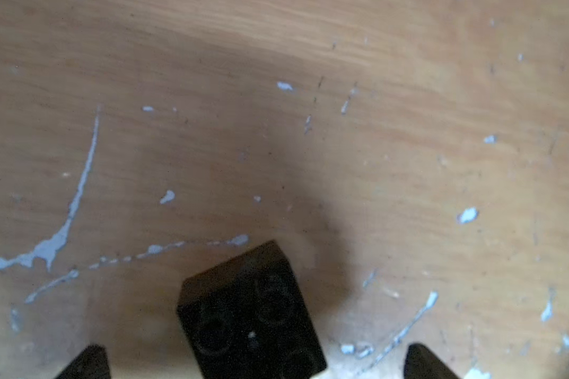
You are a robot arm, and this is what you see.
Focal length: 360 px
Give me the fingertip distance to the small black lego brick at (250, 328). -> Approximately 11 millimeters.
